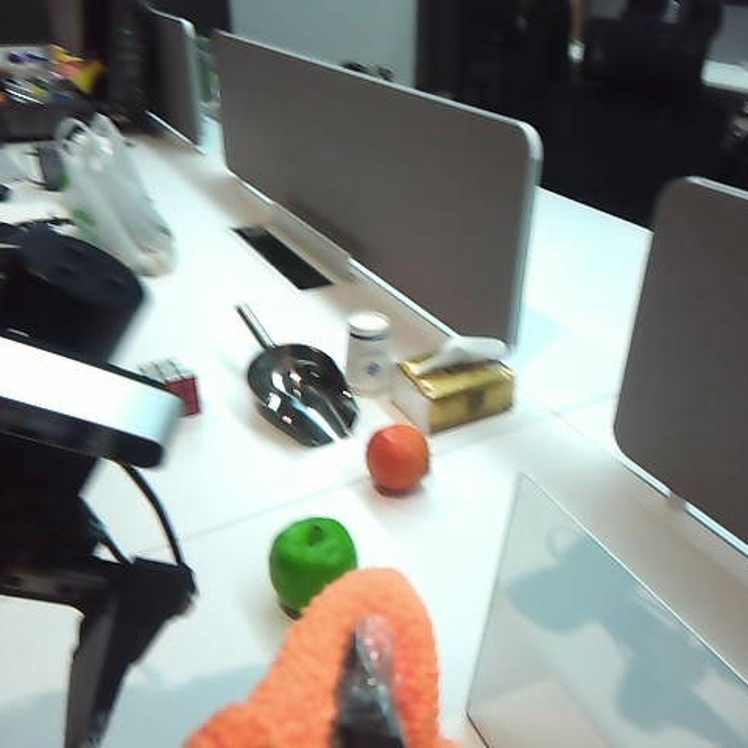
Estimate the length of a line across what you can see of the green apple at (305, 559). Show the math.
Actual span ≈ 7.9 cm
Edges: (274, 587), (344, 527)
Span in pixels = sqrt((344 - 274)^2 + (587 - 527)^2) = 92 px
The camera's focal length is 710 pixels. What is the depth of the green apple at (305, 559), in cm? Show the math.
Distance = focal length * actual span / span in pixels = 710 * 7.9 / 92 = 61.0 cm
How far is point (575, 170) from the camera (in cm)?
227.3
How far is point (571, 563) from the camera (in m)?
0.42
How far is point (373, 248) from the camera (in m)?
1.28
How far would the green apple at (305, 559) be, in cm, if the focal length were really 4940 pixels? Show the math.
Distance = focal length * actual span / span in pixels = 4940 * 7.9 / 92 = 424.2 cm
